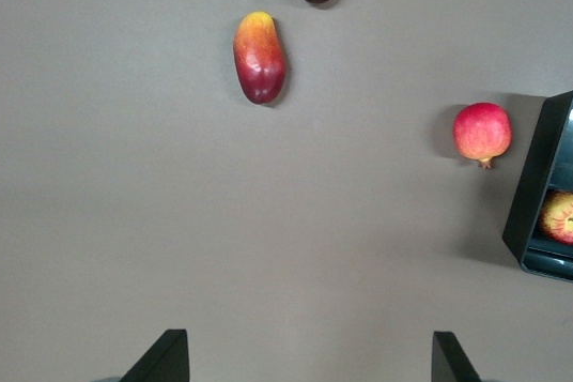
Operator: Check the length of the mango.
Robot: About 118 mm.
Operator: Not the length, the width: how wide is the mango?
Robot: About 64 mm.
